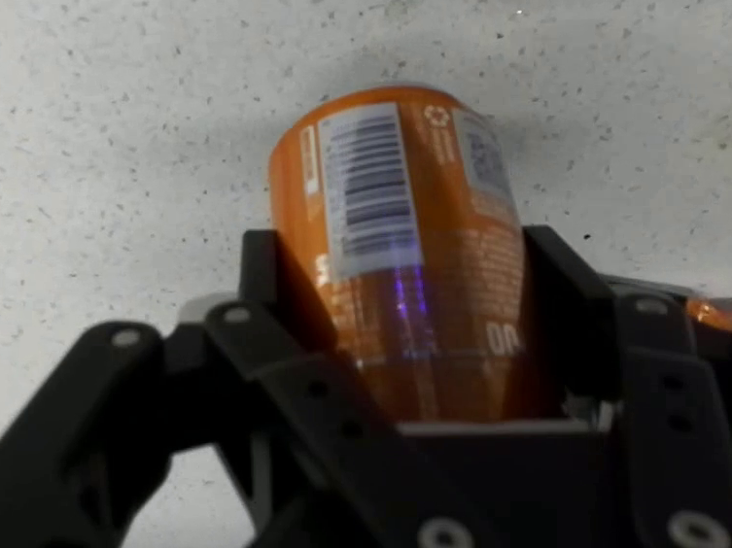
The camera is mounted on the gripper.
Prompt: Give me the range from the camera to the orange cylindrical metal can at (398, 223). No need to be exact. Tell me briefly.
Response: Depth: 139 millimetres.

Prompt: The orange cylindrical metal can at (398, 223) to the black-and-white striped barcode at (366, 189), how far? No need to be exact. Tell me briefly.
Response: Around 10 millimetres.

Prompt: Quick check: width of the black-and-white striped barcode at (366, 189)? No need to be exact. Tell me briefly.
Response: Maybe 18 millimetres.

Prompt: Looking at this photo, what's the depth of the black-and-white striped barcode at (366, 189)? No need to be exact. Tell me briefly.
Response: Looks like 145 millimetres.

